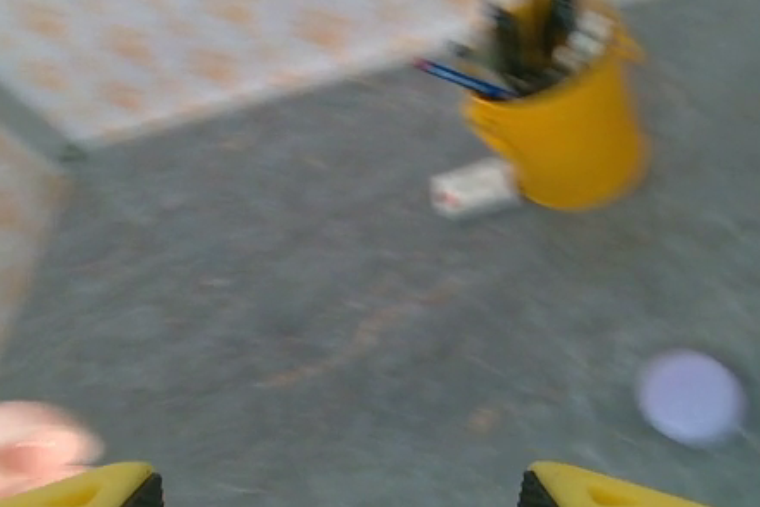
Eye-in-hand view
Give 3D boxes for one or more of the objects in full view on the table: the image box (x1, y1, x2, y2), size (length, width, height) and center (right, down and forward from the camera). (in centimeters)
1. yellow cup: [464, 17, 650, 210], [17.4, 7.4, 11.0], [14.6, -12.0, 45.7] cm

